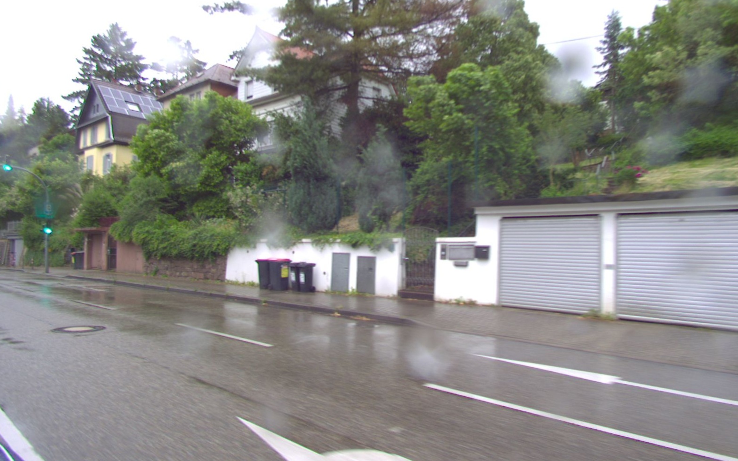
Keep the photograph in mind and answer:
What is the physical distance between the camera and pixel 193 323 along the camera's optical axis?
64.8ft

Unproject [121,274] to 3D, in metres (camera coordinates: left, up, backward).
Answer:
(13.24, -2.29, -25.66)

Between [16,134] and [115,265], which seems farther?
[16,134]

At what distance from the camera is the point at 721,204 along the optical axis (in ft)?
27.2

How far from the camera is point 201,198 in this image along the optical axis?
26.3 m

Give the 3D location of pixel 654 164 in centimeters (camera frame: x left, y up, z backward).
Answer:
(-1297, 291, -2078)

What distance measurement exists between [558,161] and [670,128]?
10912 mm

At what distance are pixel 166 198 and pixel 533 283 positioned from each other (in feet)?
87.9

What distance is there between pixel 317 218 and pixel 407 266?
153 inches

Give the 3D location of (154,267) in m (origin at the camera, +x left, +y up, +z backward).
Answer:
(10.33, -1.75, -23.03)

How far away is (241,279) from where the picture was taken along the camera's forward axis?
18109mm

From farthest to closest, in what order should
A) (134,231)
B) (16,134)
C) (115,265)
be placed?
(16,134)
(115,265)
(134,231)

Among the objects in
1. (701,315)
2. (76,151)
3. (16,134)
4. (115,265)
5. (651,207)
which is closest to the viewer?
(701,315)

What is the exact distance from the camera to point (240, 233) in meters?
18.9

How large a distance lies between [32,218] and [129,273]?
19.1 m

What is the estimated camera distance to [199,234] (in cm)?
1989

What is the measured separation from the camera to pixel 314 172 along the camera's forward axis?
1604cm

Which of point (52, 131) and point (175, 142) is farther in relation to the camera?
point (52, 131)

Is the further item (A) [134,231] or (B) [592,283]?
(A) [134,231]

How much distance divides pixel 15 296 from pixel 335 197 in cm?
1004

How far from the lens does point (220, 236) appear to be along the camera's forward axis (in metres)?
19.1

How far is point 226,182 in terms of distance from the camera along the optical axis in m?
26.0

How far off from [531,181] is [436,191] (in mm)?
5541
